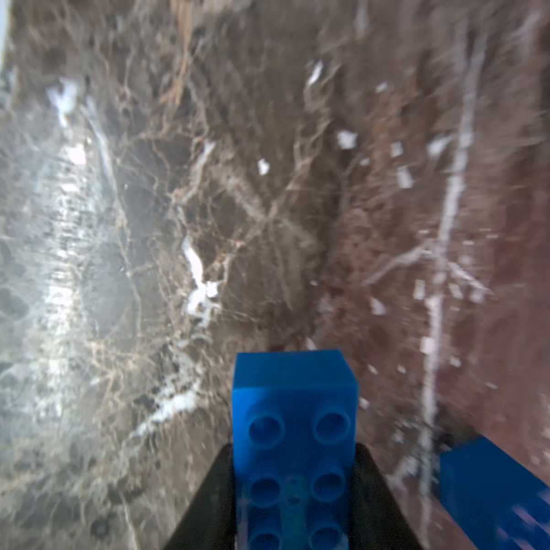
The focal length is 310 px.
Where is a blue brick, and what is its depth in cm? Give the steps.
Location: (294, 392)
Opposite edges: (233, 450), (354, 450)
Size in the image = 354 - 233 = 121 px
Real size ≈ 3.0 cm
Depth = focal length * real size / size in the image = 310 * 3.0 / 121 = 7.7 cm
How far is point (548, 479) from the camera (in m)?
0.199
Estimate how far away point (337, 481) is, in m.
0.078
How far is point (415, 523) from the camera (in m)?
0.176
